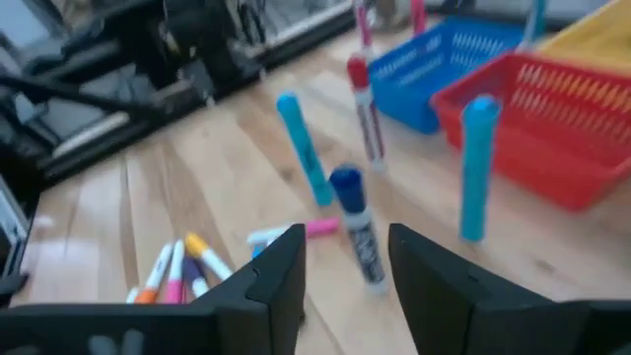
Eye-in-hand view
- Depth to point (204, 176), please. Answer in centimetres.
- 42 centimetres
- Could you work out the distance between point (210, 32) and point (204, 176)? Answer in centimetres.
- 26 centimetres
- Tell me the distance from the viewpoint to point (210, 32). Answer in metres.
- 0.52 metres
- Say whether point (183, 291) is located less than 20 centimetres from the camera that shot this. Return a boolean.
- False
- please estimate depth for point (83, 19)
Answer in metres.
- 2.73 metres
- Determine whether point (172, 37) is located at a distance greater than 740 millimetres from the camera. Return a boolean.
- False
